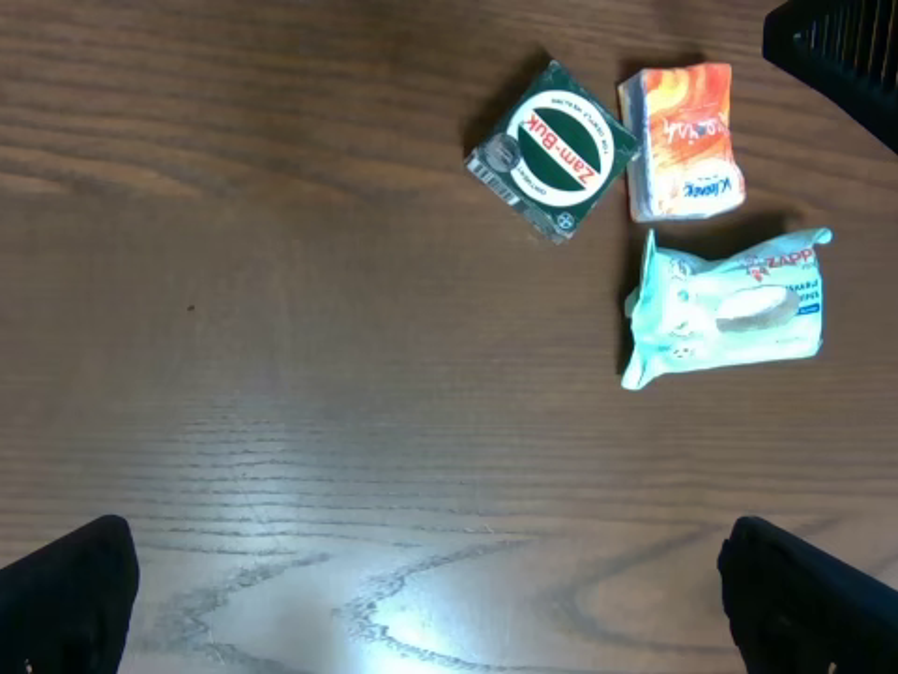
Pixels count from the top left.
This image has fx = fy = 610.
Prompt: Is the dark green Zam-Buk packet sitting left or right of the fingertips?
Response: right

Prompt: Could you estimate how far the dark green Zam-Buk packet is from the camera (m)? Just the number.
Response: 0.297

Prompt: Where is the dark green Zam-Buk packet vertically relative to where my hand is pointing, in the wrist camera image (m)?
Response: up: 0.024

